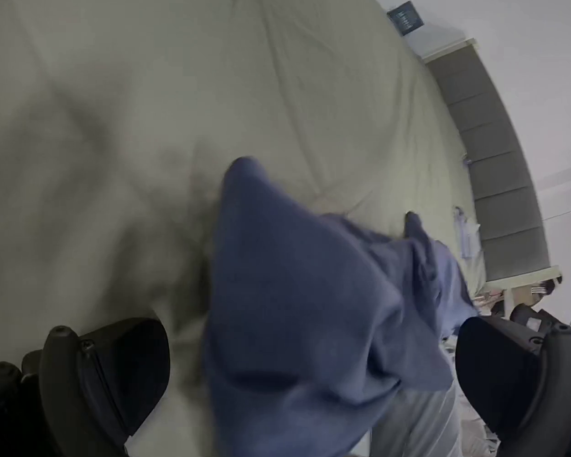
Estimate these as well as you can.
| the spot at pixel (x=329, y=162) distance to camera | 9 in |
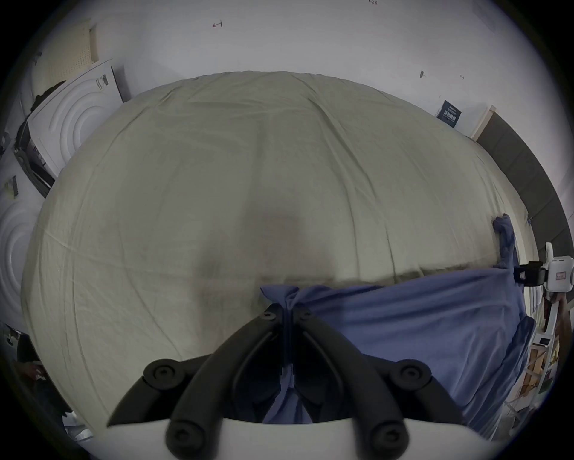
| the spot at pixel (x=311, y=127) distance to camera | 9 in |
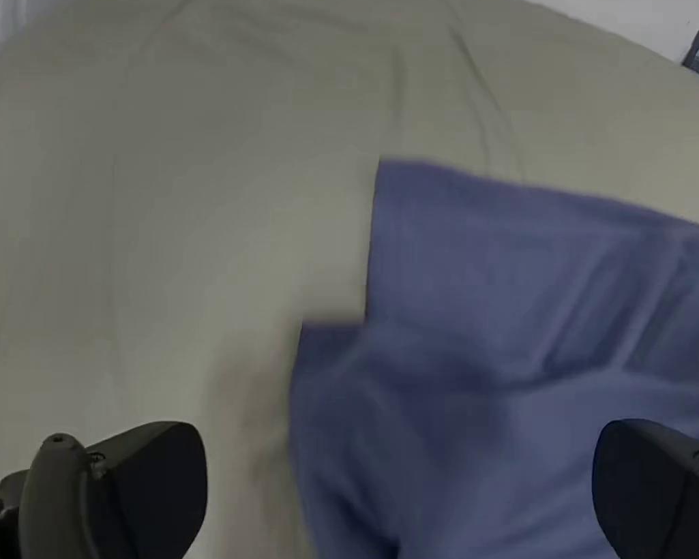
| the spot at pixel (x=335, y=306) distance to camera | 10 in |
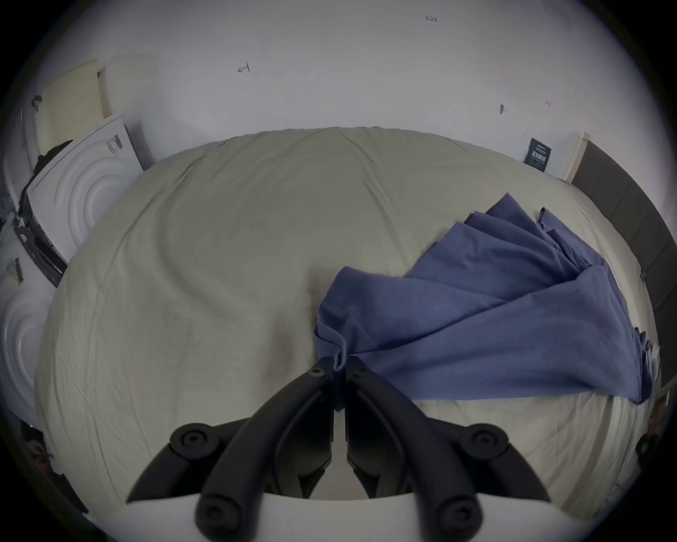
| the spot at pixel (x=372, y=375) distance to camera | 3 in |
